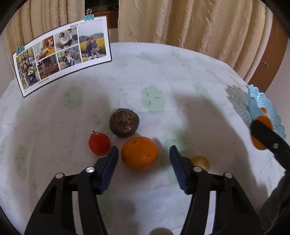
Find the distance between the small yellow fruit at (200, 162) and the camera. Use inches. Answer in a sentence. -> The camera sees the small yellow fruit at (200, 162) at a depth of 4.3 inches.
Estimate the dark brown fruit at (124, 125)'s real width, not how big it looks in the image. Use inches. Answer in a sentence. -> In reality, the dark brown fruit at (124, 125) is 1.5 inches wide.
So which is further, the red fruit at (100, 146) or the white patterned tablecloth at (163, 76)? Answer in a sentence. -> Between the red fruit at (100, 146) and the white patterned tablecloth at (163, 76), the more distant from the lens is the white patterned tablecloth.
